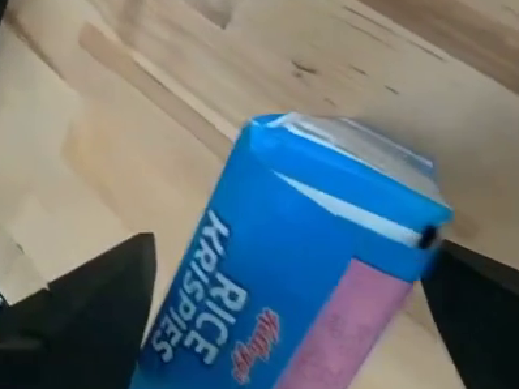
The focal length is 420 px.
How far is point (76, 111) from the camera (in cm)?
27.9
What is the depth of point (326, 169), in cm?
7.8
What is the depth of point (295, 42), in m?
0.20
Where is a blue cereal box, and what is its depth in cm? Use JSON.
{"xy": [312, 251], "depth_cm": 7.8}
